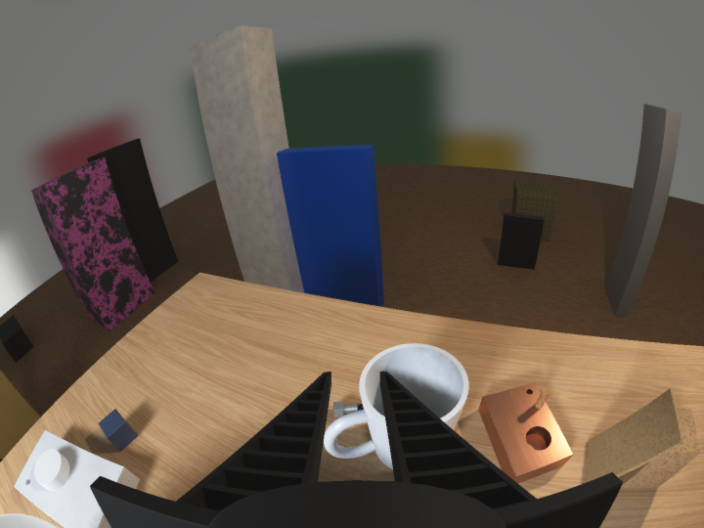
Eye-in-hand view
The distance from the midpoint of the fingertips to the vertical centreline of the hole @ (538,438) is 14.7cm.
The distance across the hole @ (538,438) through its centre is 2.5cm.
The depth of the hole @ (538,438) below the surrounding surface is 1.4cm.
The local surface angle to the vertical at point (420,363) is 4 deg.
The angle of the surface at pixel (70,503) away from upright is 90 deg.
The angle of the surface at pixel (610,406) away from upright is 90 deg.
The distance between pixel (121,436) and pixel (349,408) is 25.4cm.
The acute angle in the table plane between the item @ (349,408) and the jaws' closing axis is 3 deg.
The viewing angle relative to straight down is 59 deg.
